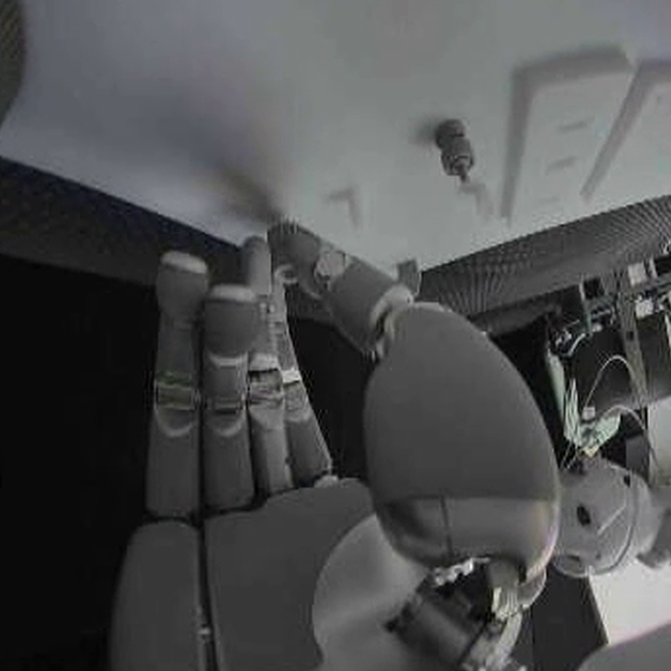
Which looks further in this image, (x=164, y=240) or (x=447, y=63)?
(x=164, y=240)

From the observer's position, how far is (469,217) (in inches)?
6.33

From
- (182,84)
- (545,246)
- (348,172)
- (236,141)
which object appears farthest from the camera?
(545,246)

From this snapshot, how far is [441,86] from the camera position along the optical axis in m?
0.07

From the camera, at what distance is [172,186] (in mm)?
96

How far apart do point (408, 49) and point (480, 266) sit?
9.88 inches

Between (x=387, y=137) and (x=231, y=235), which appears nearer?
(x=387, y=137)

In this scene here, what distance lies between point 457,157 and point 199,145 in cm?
9.9

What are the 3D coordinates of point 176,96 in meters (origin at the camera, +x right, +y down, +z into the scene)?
(-0.051, -0.060, 0.061)

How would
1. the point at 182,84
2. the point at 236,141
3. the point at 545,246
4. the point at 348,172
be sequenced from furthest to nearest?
the point at 545,246
the point at 348,172
the point at 236,141
the point at 182,84

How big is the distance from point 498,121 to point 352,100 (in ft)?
0.21

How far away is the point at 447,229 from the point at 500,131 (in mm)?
86

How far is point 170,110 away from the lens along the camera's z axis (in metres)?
0.06

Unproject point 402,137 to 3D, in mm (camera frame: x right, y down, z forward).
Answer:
(28, -66, 95)

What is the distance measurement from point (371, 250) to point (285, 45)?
144mm

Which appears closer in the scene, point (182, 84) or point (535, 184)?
point (182, 84)

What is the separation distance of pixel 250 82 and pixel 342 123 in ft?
0.12

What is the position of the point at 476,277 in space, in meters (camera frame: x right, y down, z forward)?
(0.183, -0.059, 0.308)

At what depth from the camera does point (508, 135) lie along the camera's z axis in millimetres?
91

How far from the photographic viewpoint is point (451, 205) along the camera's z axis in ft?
0.48

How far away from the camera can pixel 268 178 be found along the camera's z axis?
4.22 inches

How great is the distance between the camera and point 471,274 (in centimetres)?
28.9

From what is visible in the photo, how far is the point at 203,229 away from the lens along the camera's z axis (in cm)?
13.0
